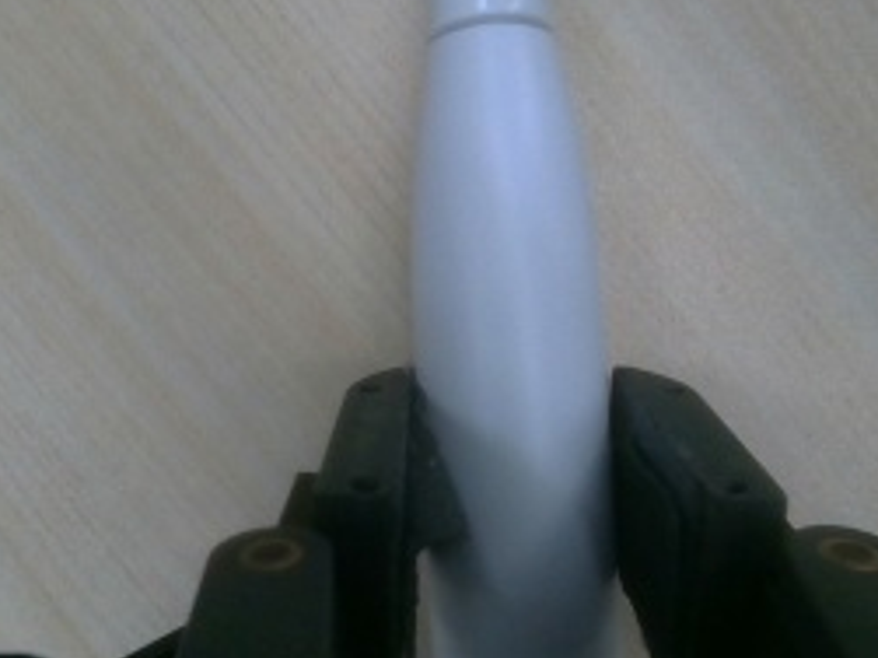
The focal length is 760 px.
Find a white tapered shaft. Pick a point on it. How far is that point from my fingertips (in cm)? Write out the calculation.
Where the fingertips would meet: at (503, 422), depth ≈ 11.2 cm
White tapered shaft: at (508, 323), depth ≈ 8.3 cm
Forward = object depth - fingertip depth = 8.3 - 11.2 = -2.9 cm
Right of the fingertips ≈ -0.2 cm
Down from the fingertips ≈ -1.2 cm
Straight-line distance = sqrt(forward^2 + right^2 + down^2) = sqrt((-2.9)^2 + (-0.2)^2 + (-1.2)^2) = 3.1 cm
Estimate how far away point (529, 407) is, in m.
0.084
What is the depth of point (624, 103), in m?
0.114
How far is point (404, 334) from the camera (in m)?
0.117
